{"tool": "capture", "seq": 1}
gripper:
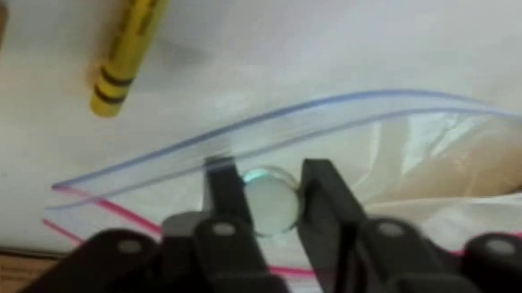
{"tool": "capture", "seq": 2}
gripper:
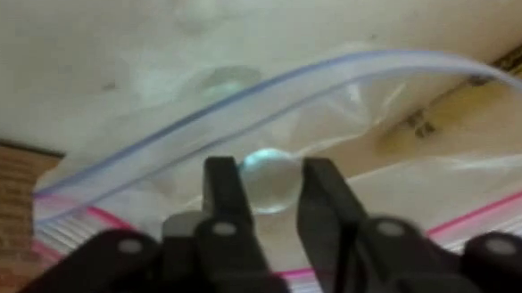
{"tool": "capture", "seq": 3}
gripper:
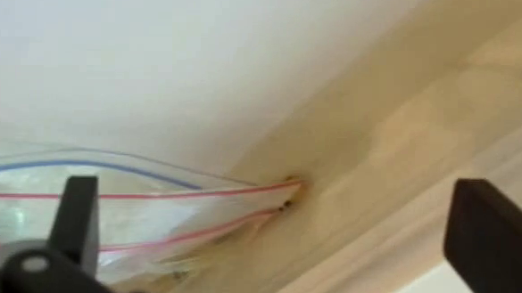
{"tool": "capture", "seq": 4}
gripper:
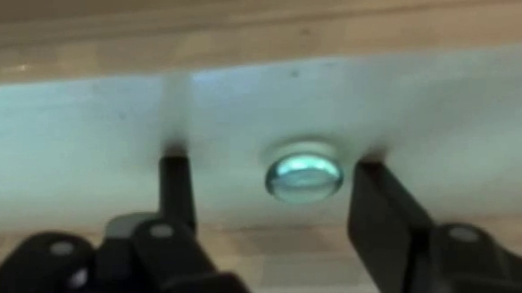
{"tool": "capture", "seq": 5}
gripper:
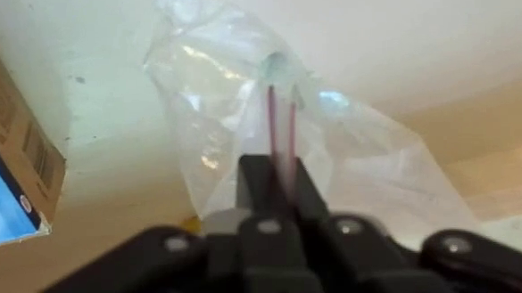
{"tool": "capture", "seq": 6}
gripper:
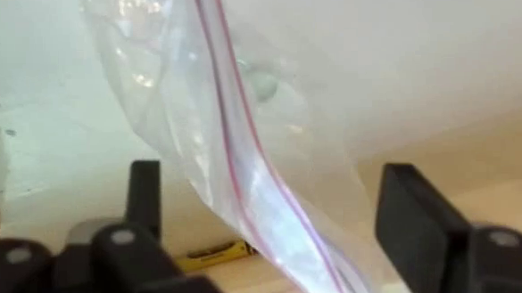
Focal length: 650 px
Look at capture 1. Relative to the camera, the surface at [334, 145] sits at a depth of 19 cm.
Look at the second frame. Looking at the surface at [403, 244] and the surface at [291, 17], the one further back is the surface at [291, 17].
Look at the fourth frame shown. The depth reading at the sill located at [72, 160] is 16 cm.
